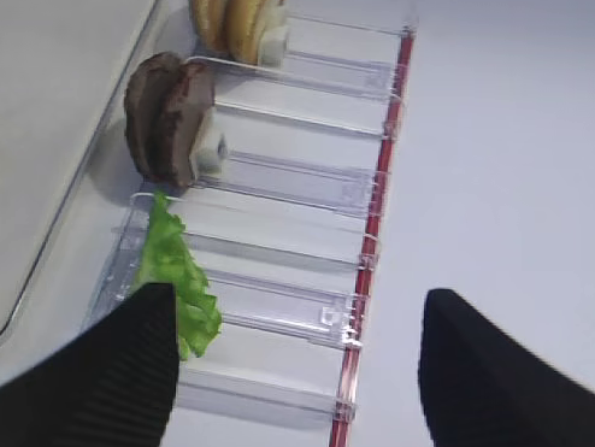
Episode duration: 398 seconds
Which is farther away in this picture, the spot at pixel (288, 303) or the spot at pixel (437, 445)? the spot at pixel (288, 303)
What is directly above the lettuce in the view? the brown patty-like pieces
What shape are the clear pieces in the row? long and rectangular
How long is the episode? The episode is 398 seconds long.
I need the actual distance from the spot at pixel (571, 323) to the red strip at (383, 164), not the on-screen one. Answer in metres. 0.177 metres
Estimate depth: the red strip at (383, 164). Answer in metres. 0.468 metres
How far away from the viewer does the spot at pixel (449, 329) sit, in metres? 0.101 metres
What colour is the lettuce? green
